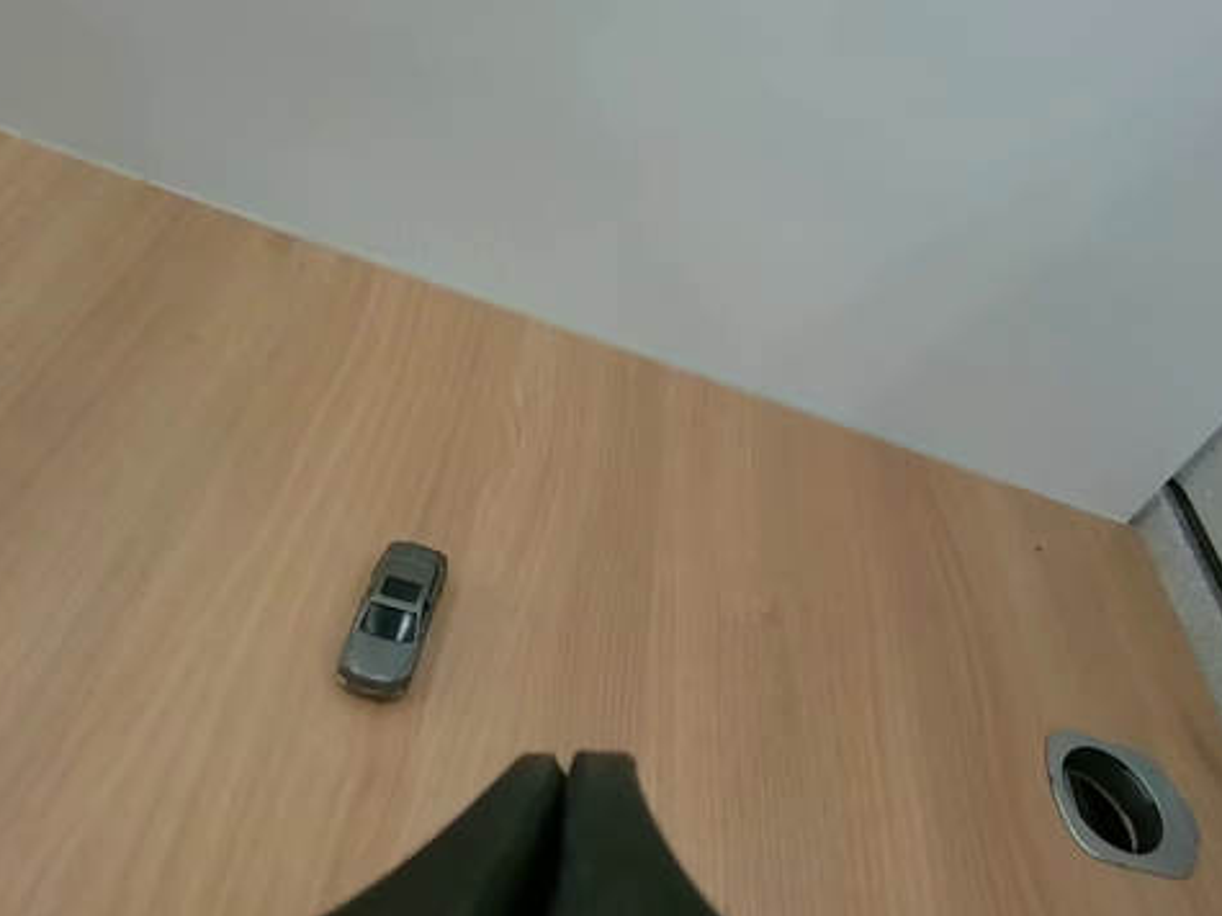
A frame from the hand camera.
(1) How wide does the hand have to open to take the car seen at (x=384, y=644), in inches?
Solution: 1.0 inches
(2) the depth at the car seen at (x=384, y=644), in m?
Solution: 0.356 metres
